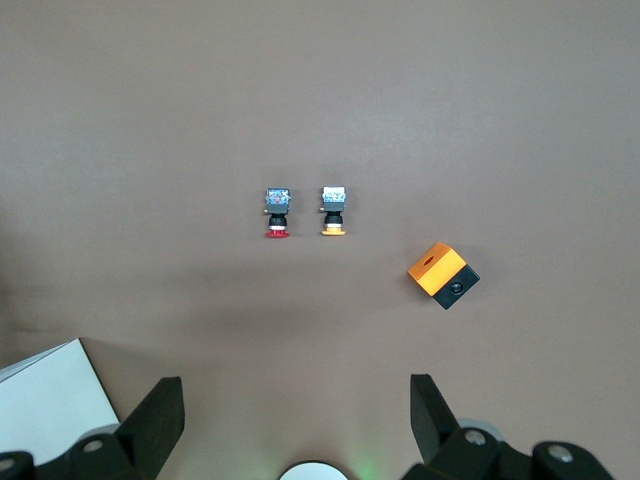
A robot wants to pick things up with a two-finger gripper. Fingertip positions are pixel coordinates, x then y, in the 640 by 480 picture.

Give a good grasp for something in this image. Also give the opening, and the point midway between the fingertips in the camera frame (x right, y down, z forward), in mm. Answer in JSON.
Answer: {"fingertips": [[425, 298], [460, 252]], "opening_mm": 90, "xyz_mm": [188, 53, 604]}

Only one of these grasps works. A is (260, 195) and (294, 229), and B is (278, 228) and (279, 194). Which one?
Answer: A

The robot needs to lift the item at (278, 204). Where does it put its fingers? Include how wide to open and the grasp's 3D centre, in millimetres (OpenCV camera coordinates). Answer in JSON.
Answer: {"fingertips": [[263, 212], [295, 212]], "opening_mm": 53, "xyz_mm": [-70, -48, 634]}

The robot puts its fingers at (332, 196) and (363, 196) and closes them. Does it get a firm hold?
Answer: No

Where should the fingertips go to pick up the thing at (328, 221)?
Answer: [[318, 210], [349, 210]]

